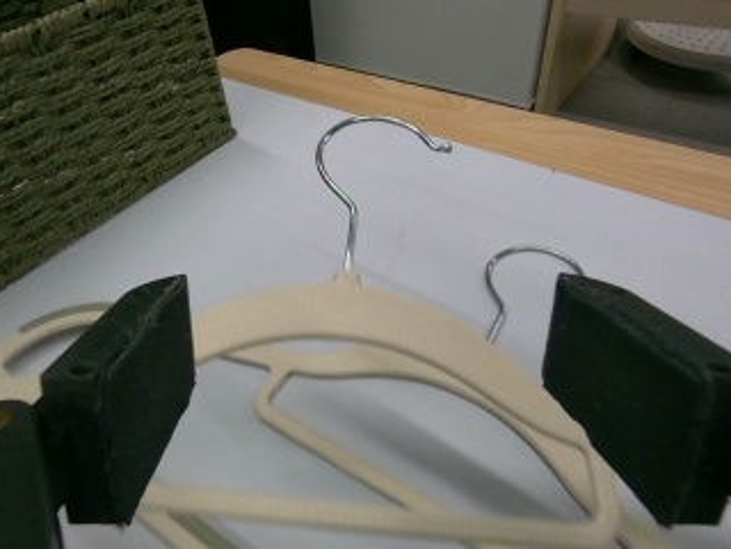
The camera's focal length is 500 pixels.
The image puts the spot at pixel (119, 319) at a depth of 8 cm.
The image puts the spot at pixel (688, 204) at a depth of 32 cm.
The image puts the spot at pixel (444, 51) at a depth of 140 cm.
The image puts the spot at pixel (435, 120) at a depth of 41 cm.
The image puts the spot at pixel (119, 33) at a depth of 28 cm.
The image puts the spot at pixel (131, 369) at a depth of 7 cm.
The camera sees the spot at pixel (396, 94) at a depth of 44 cm.
